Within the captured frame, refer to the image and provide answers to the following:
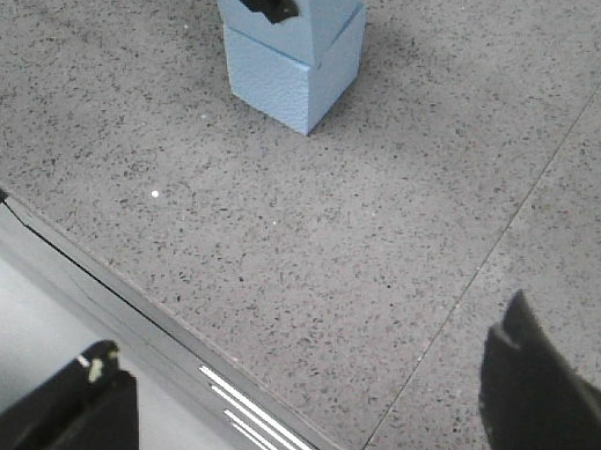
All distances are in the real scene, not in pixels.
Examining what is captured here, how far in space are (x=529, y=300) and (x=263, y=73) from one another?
196 mm

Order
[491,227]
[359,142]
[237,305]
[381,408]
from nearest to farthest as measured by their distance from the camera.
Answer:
[381,408] → [237,305] → [491,227] → [359,142]

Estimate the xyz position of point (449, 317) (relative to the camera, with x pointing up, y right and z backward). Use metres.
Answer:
(-0.049, 0.080, -0.306)

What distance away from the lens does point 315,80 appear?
1.054 feet

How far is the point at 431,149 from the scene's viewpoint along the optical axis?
1.170 ft

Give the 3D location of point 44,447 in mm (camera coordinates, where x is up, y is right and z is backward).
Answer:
(-31, -36, -80)

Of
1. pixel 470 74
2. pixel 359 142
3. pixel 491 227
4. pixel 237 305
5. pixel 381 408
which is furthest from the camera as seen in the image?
pixel 470 74

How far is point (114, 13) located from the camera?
0.403 meters

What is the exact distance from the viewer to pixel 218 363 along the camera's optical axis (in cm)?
31.4

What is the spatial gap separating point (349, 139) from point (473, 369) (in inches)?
6.07

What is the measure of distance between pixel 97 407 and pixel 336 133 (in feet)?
0.930

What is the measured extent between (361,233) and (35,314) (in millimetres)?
1073

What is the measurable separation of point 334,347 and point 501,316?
3.61 inches

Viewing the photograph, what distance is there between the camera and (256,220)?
1.083 feet

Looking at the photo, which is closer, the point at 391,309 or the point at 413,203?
the point at 391,309

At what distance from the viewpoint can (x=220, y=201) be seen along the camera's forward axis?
0.335 meters

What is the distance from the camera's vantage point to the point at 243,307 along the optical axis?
1.004ft

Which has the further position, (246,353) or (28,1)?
(28,1)

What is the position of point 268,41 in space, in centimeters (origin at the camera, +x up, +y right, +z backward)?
(10.0, -1.8, -30.8)

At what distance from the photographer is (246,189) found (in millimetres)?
340

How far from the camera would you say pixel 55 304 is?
1214mm

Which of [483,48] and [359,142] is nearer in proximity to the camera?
[359,142]

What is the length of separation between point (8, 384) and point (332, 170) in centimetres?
104.9
